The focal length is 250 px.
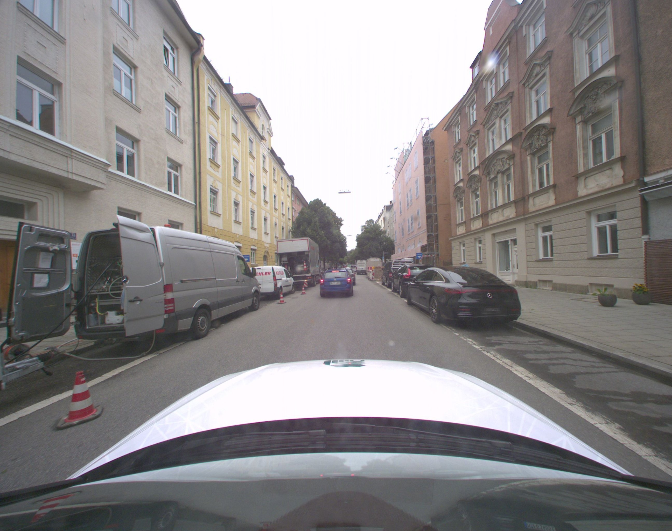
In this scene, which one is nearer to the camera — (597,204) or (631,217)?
(631,217)

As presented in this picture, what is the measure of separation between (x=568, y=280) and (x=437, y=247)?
15572mm

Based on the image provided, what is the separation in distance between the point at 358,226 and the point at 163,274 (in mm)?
44965

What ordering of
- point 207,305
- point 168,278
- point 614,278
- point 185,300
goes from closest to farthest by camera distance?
point 168,278 < point 185,300 < point 207,305 < point 614,278

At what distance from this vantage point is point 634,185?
8069 millimetres

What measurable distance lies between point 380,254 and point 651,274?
4712 cm

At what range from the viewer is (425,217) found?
26.4 meters

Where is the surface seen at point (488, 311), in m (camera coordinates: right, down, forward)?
(3.40, 1.06, 5.77)

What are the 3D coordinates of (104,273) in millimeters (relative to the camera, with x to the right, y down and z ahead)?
(-5237, 208, 5582)

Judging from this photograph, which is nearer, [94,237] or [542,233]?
[94,237]

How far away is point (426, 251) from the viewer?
26583 mm

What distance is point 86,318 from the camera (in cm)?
506

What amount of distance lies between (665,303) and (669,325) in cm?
305

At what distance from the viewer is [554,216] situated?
11321 mm

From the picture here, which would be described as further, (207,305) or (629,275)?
(629,275)

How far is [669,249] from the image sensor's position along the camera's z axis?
7064 mm

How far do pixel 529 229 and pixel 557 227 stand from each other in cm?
181

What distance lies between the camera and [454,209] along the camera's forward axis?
73.2 ft

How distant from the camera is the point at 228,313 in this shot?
293 inches

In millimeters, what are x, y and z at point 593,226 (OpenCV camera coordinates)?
(9802, -1429, 9755)

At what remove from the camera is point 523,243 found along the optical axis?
13386mm

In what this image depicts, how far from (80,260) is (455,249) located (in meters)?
23.2

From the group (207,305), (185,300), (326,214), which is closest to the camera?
(185,300)
